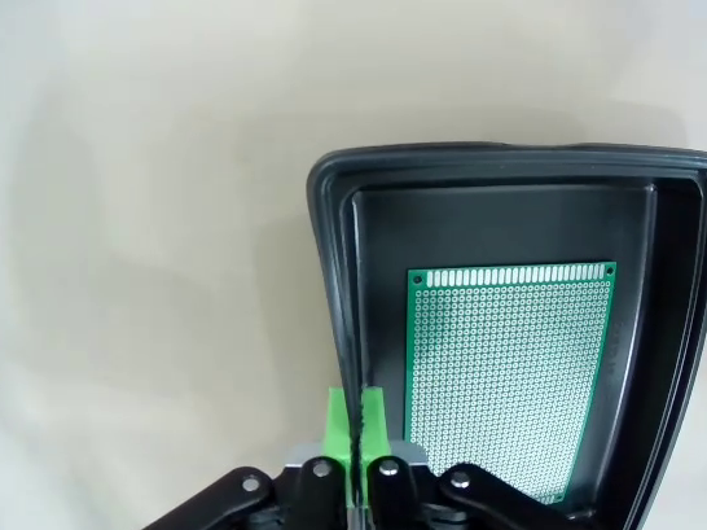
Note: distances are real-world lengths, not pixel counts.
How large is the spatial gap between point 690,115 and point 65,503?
0.33 metres

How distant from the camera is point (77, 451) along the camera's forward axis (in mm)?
167

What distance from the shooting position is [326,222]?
10.8 cm

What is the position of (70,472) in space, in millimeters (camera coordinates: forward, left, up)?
(170, 129, -94)

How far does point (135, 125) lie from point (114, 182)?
20 millimetres

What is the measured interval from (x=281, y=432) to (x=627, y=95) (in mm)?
179

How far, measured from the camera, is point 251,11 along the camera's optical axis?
126mm

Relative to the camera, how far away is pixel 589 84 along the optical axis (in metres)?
0.14

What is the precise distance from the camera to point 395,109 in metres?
0.14

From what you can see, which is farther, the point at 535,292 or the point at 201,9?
the point at 535,292

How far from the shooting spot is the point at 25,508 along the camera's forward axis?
17.8cm

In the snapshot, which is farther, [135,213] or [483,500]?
[135,213]

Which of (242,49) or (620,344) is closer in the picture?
(242,49)

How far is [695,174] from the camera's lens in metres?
0.11

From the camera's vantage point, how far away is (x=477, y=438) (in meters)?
0.17

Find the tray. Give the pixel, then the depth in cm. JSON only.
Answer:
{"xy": [513, 153], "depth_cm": 11.1}

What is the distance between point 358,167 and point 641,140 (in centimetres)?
11.3

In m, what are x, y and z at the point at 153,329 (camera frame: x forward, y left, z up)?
(0.153, 0.070, -0.023)
